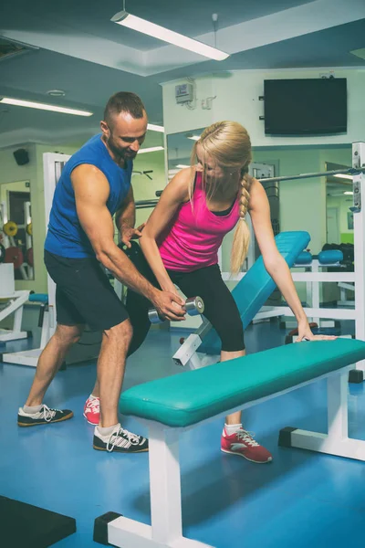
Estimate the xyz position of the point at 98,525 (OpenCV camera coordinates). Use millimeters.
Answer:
(-244, 727, 1559)

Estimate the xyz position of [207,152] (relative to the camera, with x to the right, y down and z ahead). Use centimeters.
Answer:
(9, -43, 190)

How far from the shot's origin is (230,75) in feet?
21.1

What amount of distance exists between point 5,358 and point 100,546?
121 inches

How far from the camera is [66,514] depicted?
5.61 feet

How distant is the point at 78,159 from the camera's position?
2127mm

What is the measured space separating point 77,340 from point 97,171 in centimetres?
92

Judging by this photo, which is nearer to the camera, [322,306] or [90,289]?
[90,289]

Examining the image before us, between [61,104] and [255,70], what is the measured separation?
300cm

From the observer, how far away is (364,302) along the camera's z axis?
10.5 feet

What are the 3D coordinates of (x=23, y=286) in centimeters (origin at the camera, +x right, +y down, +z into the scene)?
(-308, 24, 1044)

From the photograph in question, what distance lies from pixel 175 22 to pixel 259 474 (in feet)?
16.1

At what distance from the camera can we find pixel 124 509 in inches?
68.3

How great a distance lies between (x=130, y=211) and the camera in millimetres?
2531

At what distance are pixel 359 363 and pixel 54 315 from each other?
219 cm

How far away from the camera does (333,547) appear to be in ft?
4.77

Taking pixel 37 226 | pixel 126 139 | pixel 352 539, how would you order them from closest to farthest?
1. pixel 352 539
2. pixel 126 139
3. pixel 37 226

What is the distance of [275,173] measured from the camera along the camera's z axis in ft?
24.5

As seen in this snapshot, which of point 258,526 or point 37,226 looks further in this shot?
point 37,226

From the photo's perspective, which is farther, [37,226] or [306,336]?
[37,226]

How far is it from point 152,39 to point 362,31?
2.21 meters

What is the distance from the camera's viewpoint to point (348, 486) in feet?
6.02

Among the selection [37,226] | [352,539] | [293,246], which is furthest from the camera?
[37,226]
